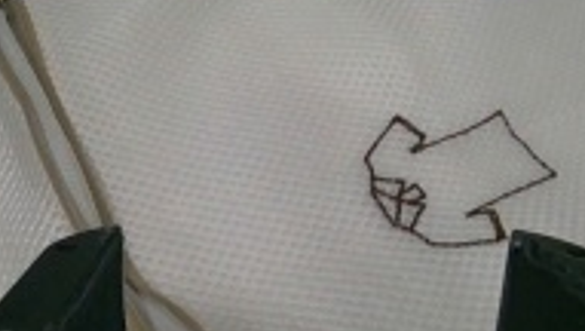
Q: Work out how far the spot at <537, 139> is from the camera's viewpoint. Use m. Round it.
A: About 0.25 meters.
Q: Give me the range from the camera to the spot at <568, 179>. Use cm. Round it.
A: About 24 centimeters.
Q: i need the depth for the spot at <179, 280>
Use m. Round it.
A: About 0.20 meters.
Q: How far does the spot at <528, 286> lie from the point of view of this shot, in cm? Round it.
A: About 9 centimeters.
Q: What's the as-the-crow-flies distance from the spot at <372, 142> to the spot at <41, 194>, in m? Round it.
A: About 0.12 meters.
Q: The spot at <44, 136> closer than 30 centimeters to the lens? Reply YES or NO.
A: YES.
